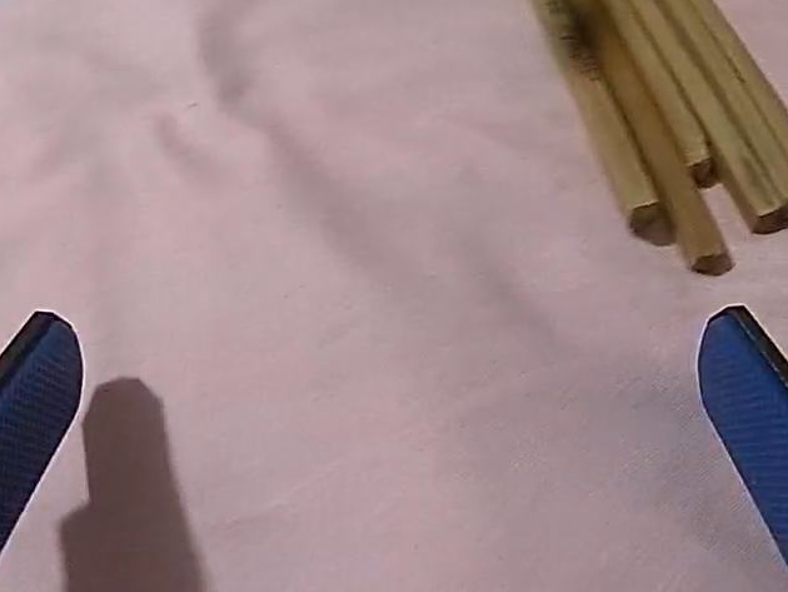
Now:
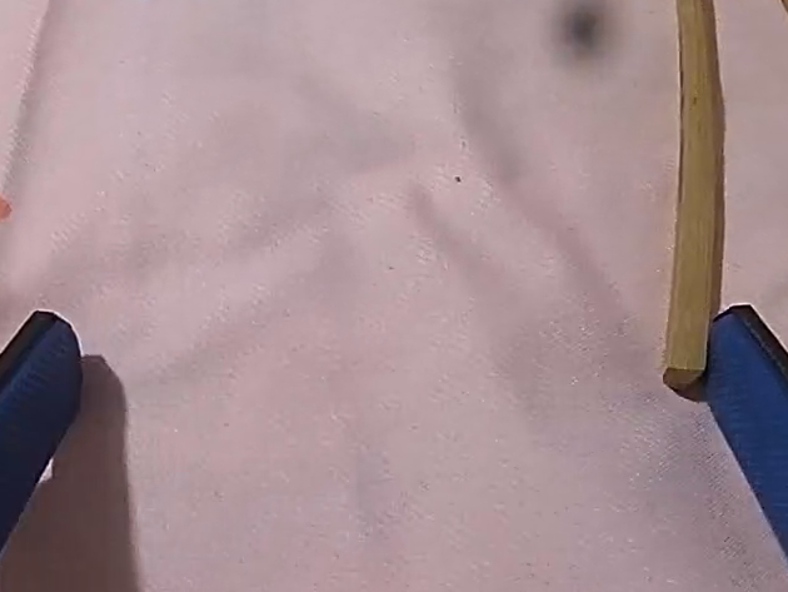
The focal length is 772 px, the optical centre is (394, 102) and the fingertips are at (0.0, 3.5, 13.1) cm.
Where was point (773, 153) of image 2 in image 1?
[494, 45]
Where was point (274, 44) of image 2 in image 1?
[71, 24]
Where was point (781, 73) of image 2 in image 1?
out of view
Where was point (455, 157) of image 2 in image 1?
[196, 86]
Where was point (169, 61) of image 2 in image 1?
out of view
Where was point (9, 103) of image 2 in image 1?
out of view
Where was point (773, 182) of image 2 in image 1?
[489, 68]
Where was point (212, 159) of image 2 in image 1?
[18, 114]
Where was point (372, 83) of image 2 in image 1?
[140, 41]
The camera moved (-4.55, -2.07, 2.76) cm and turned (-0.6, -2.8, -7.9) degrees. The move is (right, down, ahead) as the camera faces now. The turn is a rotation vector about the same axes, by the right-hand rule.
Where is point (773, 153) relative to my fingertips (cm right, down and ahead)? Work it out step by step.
Same point in image 1: (494, 45)
Lens distortion: too large to triangulate
Depth by eye ≈ 14.1 cm
Right of the camera ≈ 7.6 cm
Down from the camera ≈ 1.0 cm
From the fingertips = (right, down, depth) − fingertips = (7.6, 1.0, 14.1) − (0.0, 3.5, 13.1) = (7.6, -2.5, 1.0) cm
Between the fingers? no
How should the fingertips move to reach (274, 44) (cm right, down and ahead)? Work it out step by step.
Same point in image 1: (71, 24)
Lens distortion: too large to triangulate
Depth by eye ≈ 16.4 cm
Right of the camera = (x − centre x) × depth ÷ focal length = (274 − 394) × 16.4 ÷ 772 = -2.5 cm
Down from the camera = (y − centre y) × depth ÷ focal length = (44 − 102) × 16.4 ÷ 772 = -1.2 cm
From the fingertips = (right, down, depth) − fingertips = (-2.5, -1.2, 16.4) − (0.0, 3.5, 13.1) = (-2.5, -4.7, 3.3) cm
Between the fingers? no
